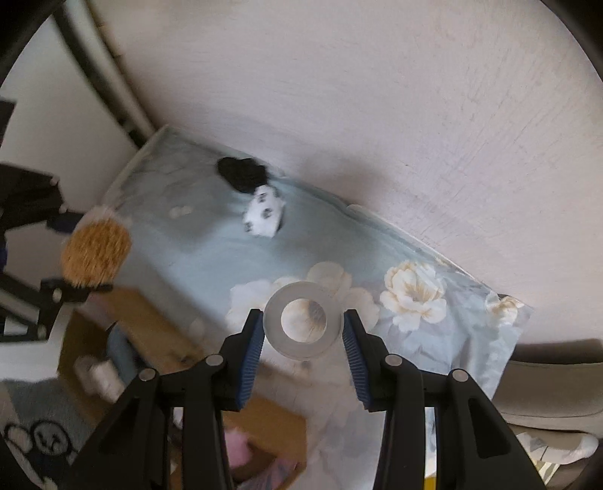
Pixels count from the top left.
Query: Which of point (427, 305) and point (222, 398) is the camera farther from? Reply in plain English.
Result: Point (427, 305), I'd say.
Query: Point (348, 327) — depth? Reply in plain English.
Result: 0.105 m.
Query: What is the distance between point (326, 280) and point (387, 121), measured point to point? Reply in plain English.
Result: I get 0.202 m.
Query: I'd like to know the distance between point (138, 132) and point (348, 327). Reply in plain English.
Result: Around 0.503 m, point to point.
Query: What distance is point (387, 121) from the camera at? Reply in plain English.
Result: Somewhere near 0.158 m.
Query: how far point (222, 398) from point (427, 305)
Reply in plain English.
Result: Roughly 0.297 m.
